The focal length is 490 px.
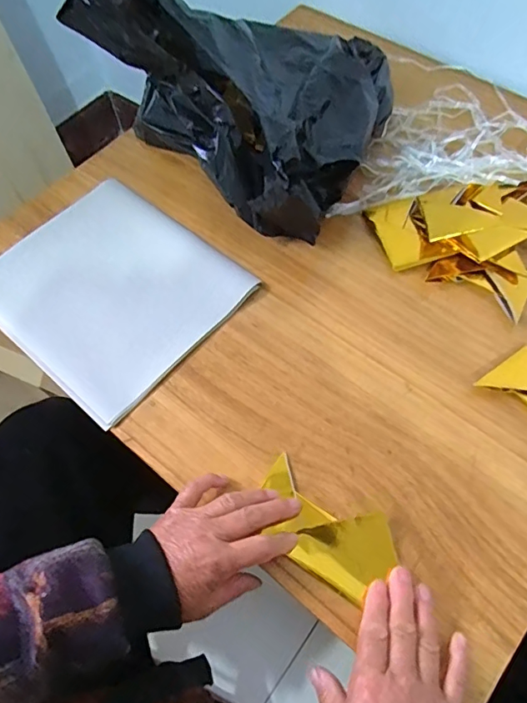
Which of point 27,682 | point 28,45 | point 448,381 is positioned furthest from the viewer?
point 28,45

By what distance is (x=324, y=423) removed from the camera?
0.45m

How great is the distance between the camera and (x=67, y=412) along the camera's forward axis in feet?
1.69

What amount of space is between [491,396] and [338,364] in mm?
145

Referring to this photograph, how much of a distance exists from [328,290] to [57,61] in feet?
3.21

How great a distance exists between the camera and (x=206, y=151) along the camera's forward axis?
0.54 meters

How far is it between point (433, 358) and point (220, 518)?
256mm

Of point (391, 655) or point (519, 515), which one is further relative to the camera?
point (519, 515)

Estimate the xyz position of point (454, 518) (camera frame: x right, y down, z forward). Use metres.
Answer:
(0.160, 0.141, 0.406)

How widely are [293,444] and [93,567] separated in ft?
0.63

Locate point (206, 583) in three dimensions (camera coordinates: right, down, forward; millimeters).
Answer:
(-42, 172, 353)

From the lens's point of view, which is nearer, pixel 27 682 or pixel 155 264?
pixel 27 682

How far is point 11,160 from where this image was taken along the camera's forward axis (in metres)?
1.00

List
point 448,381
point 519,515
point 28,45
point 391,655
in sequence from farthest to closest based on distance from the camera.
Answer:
1. point 28,45
2. point 448,381
3. point 519,515
4. point 391,655

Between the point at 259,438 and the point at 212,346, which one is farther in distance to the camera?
the point at 212,346

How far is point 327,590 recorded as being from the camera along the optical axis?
38.4cm

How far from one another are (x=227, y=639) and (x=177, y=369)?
1.602ft

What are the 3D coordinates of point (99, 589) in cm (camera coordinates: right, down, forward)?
(-11.2, 16.3, 32.7)

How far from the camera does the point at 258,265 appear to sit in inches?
21.44

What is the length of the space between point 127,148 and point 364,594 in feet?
1.93

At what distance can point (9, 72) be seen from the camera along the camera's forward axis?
35.91 inches

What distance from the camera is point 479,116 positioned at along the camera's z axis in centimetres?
64.8

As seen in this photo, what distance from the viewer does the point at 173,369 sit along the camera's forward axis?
483 mm
